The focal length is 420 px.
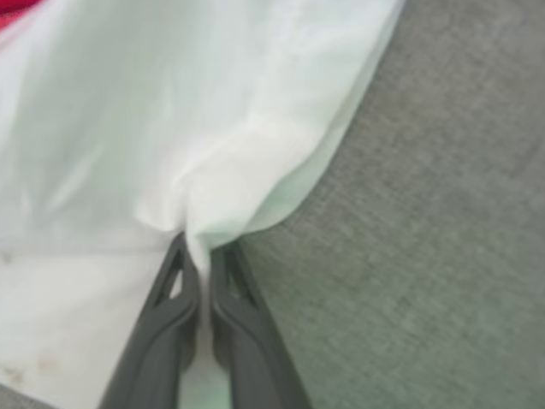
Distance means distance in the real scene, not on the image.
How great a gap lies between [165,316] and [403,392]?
6.3 centimetres

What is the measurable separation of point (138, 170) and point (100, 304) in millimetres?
33

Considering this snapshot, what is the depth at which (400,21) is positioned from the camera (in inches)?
3.93

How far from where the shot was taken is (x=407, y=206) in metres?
0.102

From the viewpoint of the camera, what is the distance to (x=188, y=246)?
0.088 m

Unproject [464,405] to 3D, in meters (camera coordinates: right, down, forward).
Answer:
(0.045, 0.047, 0.105)

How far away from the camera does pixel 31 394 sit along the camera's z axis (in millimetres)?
95

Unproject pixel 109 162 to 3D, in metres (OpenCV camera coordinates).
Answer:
(-0.037, -0.010, 0.091)

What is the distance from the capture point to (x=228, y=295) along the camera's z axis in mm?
77

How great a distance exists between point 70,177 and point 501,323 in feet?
0.344

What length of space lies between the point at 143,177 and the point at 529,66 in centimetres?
9.0

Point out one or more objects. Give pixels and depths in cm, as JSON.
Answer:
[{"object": "white sleeve", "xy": [132, 128], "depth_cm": 9.2}]

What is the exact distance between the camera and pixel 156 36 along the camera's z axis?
0.297 feet

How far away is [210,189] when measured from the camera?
0.303 ft

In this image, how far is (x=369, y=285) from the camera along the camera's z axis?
0.333ft
